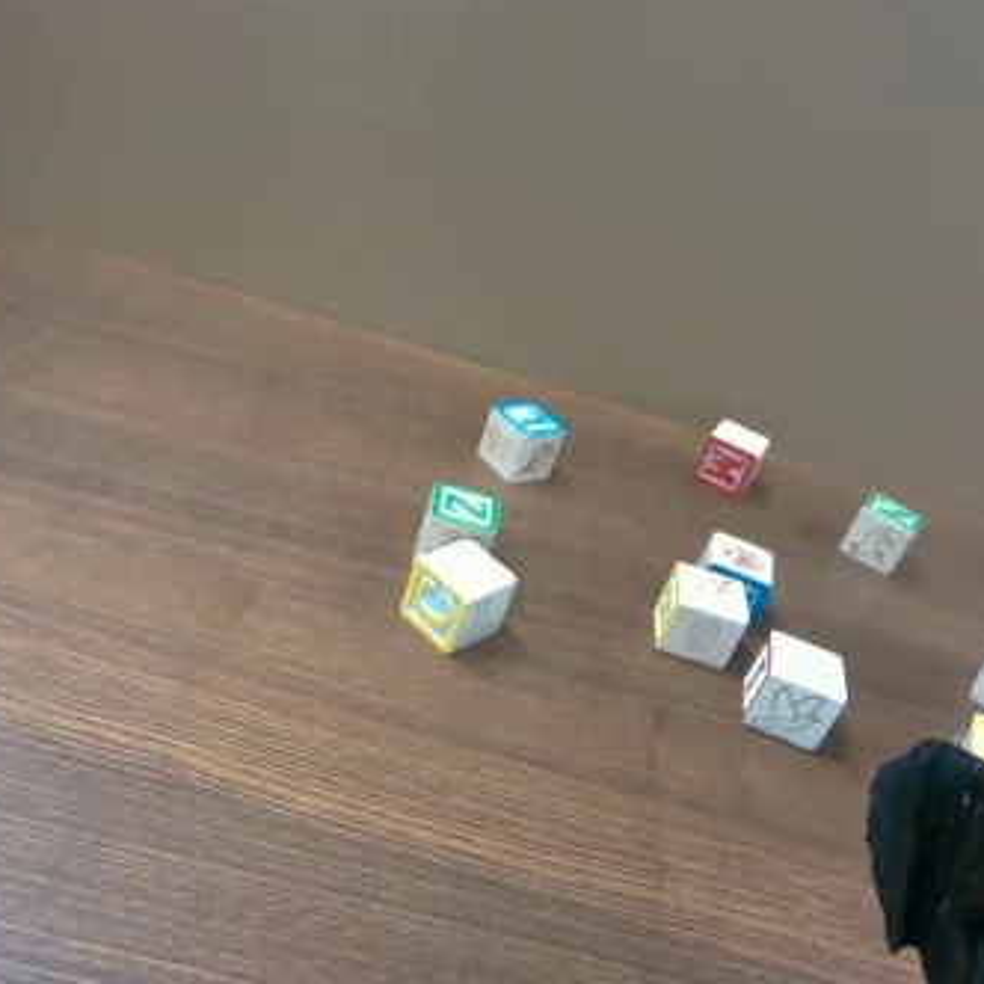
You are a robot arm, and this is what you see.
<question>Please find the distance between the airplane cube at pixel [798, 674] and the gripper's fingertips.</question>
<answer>31.8 centimeters</answer>
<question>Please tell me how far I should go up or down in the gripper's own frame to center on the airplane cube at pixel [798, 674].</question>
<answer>17.1 centimeters down</answer>
